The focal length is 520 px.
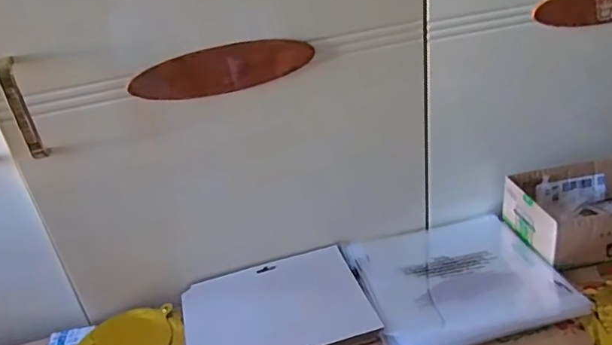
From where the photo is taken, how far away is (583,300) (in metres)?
0.551

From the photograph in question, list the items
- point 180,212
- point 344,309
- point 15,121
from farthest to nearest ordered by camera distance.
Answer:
point 180,212, point 344,309, point 15,121

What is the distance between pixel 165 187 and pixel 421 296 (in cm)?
34.4

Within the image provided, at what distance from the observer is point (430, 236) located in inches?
28.67

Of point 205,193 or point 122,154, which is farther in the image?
point 205,193

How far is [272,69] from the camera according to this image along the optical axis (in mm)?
577

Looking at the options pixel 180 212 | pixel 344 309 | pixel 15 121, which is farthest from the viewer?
pixel 180 212

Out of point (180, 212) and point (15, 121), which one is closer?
point (15, 121)

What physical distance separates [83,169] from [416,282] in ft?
1.345

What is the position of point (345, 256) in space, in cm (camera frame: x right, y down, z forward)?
(5.1, 10.9, 67.4)

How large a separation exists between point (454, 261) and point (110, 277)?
1.388 feet

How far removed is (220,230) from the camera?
2.334 ft

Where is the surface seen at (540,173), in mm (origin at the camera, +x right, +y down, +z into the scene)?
(315, 2, 699)

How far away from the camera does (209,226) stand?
2.313 ft

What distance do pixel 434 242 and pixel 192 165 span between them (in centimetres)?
34.4

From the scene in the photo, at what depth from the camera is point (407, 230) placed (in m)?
0.735

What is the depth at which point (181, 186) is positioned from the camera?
0.683 meters

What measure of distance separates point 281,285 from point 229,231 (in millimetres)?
118

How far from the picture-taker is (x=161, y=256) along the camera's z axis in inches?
26.56

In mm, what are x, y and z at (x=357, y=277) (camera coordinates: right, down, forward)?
(62, 128, 635)

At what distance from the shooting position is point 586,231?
0.597m

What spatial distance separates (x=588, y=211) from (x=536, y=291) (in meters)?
0.195
